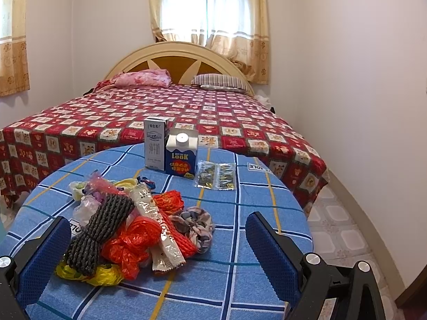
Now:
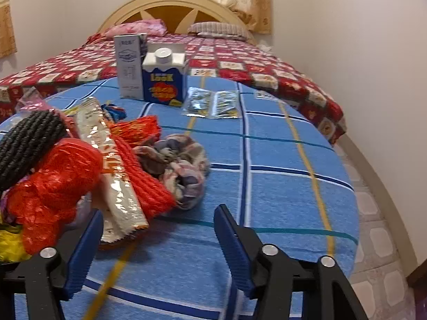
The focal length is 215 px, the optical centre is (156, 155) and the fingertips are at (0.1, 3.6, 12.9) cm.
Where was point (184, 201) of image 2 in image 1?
[201, 249]
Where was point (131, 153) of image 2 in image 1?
[169, 220]
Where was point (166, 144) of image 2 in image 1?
[189, 215]
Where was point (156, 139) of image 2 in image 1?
[181, 210]
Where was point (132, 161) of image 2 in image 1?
[171, 226]
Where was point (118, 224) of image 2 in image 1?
[170, 261]
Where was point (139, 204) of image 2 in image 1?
[180, 251]
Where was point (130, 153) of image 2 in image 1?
[168, 220]
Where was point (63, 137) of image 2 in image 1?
[133, 212]
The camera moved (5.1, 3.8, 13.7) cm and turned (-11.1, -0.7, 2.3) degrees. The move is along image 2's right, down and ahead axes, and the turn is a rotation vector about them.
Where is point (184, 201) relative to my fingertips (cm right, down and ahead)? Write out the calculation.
Match in image 1: (201, 249)
Lens distortion: too large to triangulate
Depth by eye: about 16.1 cm
Right of the camera = (x - centre x) * depth / focal length = (184 - 156) * 16.1 / 215 = 2.1 cm
Down from the camera = (y - centre y) * depth / focal length = (201 - 155) * 16.1 / 215 = 3.4 cm
Offset = (right, down, depth) - fingertips = (2.1, 3.4, 16.1) - (0.1, 3.6, 12.9) = (2.0, -0.2, 3.2) cm
If I closed now, would that point be between the fingertips? no
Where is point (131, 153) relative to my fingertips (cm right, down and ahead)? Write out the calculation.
Match in image 1: (169, 220)
Lens distortion: small
Corrected for the turn = (169, 220) rotated by (11.1, 0.7, -2.3) degrees = (173, 176)
Disparity in x = 173 - 131 = 42 px
Pixels from centre = 173 - 156 = 17 px
Depth = (focal length * move right - pixels from centre * move ahead) / disparity = (215 * 5.1 - 17 * 13.7) / 42 = (1096.5 - 232.9) / 42 = 863.6 / 42 = 20.6 cm
Right of the camera = (x - centre x) * depth / focal length = (131 - 156) * 20.6 / 215 = -2.4 cm
Down from the camera = (y - centre y) * depth / focal length = (153 - 155) * 20.6 / 215 = -0.2 cm
Offset = (right, down, depth) - fingertips = (-2.4, -0.2, 20.6) - (0.1, 3.6, 12.9) = (-2.5, -3.8, 7.7) cm
If I closed now, would that point be between the fingertips? no
